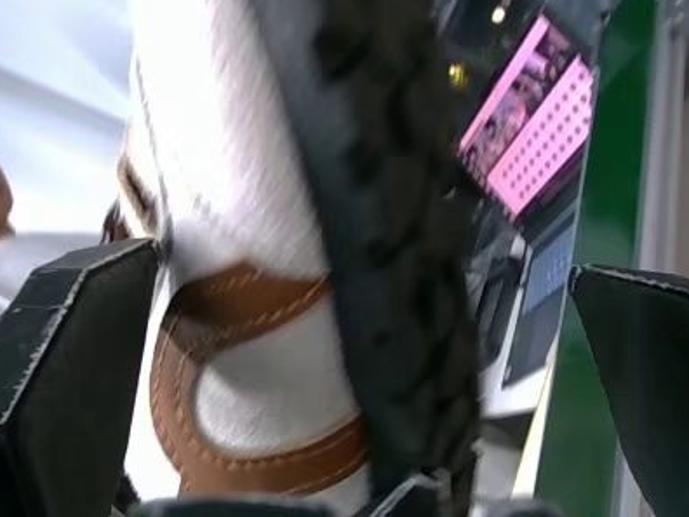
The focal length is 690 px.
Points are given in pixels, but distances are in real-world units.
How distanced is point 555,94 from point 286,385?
2.806ft

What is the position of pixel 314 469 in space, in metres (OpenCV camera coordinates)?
(-0.005, 0.032, 0.104)

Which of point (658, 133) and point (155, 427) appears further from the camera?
point (658, 133)

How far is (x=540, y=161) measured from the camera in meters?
0.92

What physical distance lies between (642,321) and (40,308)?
0.07 meters

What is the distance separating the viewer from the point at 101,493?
0.07 m

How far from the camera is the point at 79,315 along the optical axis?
0.235ft

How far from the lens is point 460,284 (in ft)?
0.37

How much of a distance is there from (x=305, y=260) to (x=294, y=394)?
0.068 ft

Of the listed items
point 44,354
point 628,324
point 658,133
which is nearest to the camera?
point 44,354

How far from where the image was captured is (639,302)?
88 millimetres

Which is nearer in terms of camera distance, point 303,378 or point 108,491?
point 108,491

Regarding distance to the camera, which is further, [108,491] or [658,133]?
[658,133]

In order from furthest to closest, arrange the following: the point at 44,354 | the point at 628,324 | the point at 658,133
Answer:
the point at 658,133 → the point at 628,324 → the point at 44,354

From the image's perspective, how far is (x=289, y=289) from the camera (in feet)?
0.31

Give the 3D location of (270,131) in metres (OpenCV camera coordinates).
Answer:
(-0.010, -0.017, 0.090)

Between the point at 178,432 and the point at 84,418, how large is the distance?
38 mm

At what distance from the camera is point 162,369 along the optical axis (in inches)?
4.13

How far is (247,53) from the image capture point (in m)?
0.09

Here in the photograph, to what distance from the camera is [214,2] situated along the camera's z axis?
0.284ft

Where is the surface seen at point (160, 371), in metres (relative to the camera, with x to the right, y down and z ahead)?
(-0.028, 0.017, 0.105)

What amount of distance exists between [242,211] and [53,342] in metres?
0.03

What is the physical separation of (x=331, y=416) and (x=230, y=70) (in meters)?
0.05
